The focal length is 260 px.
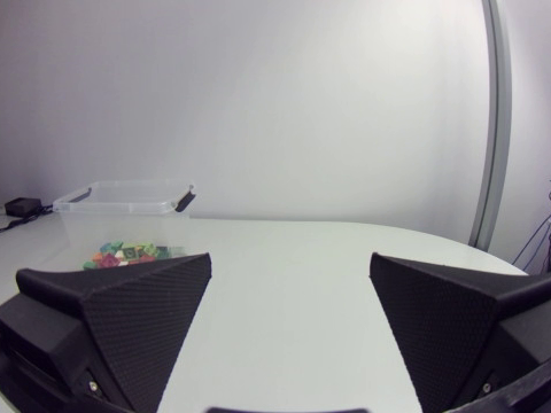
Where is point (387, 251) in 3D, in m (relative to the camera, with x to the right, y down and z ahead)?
(0.272, 0.114, 0.592)

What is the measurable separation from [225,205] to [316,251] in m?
0.35

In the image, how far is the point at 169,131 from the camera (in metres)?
0.75

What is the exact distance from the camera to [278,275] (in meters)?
0.52

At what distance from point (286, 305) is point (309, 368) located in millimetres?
140

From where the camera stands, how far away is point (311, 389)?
0.26m

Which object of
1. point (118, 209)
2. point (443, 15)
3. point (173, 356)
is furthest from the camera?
point (443, 15)

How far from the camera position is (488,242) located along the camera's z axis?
545 millimetres

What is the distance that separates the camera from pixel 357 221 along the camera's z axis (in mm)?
818

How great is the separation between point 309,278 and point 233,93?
54.8 centimetres

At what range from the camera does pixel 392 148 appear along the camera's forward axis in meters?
0.73

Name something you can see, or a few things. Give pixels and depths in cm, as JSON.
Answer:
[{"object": "container", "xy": [125, 205], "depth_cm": 37.6}]

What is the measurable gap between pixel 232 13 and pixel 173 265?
2.671ft

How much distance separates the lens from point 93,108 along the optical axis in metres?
0.73

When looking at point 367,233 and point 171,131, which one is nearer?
point 367,233

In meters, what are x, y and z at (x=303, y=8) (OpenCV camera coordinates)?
(0.073, -0.584, 0.607)

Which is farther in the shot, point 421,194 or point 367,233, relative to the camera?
point 421,194

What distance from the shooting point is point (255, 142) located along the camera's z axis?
75.3 centimetres
